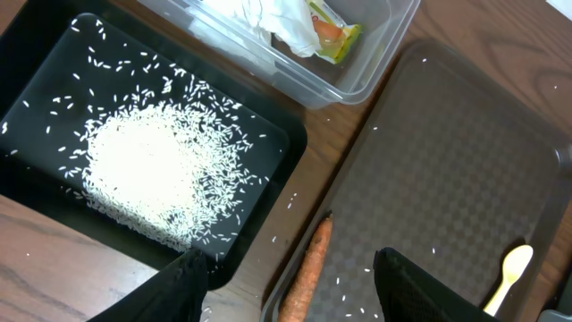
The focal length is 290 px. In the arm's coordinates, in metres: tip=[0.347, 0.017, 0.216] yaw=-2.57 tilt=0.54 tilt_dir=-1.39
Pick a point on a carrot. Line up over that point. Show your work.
Carrot: at (307, 274)
Spot straight below the gripper: (241, 200)
Error right in the picture ≈ 0.068 m
Error up in the picture ≈ -0.076 m
Picture right, in the arm's axes = (cos(yaw), sin(yaw)) = (cos(-2.57), sin(-2.57)) = (-0.841, -0.541)
Picture up, in the arm's axes = (-sin(yaw), cos(yaw)) = (0.541, -0.841)
Move = error right × picture right + error up × picture up = 0.068 × (-0.841, -0.541) + (-0.076) × (0.541, -0.841) = (-0.098, 0.027) m
Target = tip + move = (0.347, 0.017) + (-0.098, 0.027) = (0.249, 0.044) m
Distance to move = √((-0.098)² + 0.027²) = 0.102 m
Lined up before the move (within 0.02 m)? 0.102 ≥ 0.02, so no
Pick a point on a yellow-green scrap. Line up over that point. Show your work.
Yellow-green scrap: at (335, 32)
Spot straight below the gripper: (241, 200)
Error right in the picture ≈ 0.101 m
Error up in the picture ≈ 0.187 m
Picture right, in the arm's axes = (cos(yaw), sin(yaw)) = (cos(-2.57), sin(-2.57)) = (-0.841, -0.541)
Picture up, in the arm's axes = (-sin(yaw), cos(yaw)) = (0.541, -0.841)
Move = error right × picture right + error up × picture up = 0.101 × (-0.841, -0.541) + 0.187 × (0.541, -0.841) = (0.016, -0.212) m
Target = tip + move = (0.347, 0.017) + (0.016, -0.212) = (0.363, -0.195) m
Distance to move = √(0.016² + (-0.212)²) = 0.213 m
Lined up before the move (within 0.02 m)? 0.213 ≥ 0.02, so no
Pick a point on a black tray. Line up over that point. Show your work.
Black tray: at (37, 54)
Spot straight below the gripper: (241, 200)
Error right in the picture ≈ -0.191 m
Error up in the picture ≈ 0.139 m
Picture right, in the arm's axes = (cos(yaw), sin(yaw)) = (cos(-2.57), sin(-2.57)) = (-0.841, -0.541)
Picture up, in the arm's axes = (-sin(yaw), cos(yaw)) = (0.541, -0.841)
Move = error right × picture right + error up × picture up = -0.191 × (-0.841, -0.541) + 0.139 × (0.541, -0.841) = (0.236, -0.014) m
Target = tip + move = (0.347, 0.017) + (0.236, -0.014) = (0.583, 0.003) m
Distance to move = √(0.236² + (-0.014)²) = 0.236 m
Lined up before the move (within 0.02 m)? 0.236 ≥ 0.02, so no
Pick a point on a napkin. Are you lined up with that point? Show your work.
Napkin: at (267, 13)
Spot straight below the gripper: (241, 200)
Error right in the picture ≈ 0.022 m
Error up in the picture ≈ 0.189 m
Picture right, in the arm's axes = (cos(yaw), sin(yaw)) = (cos(-2.57), sin(-2.57)) = (-0.841, -0.541)
Picture up, in the arm's axes = (-sin(yaw), cos(yaw)) = (0.541, -0.841)
Move = error right × picture right + error up × picture up = 0.022 × (-0.841, -0.541) + 0.189 × (0.541, -0.841) = (0.084, -0.171) m
Target = tip + move = (0.347, 0.017) + (0.084, -0.171) = (0.431, -0.154) m
Distance to move = √(0.084² + (-0.171)²) = 0.191 m
Lined up (within 0.02 m)? 0.191 ≥ 0.02, so no
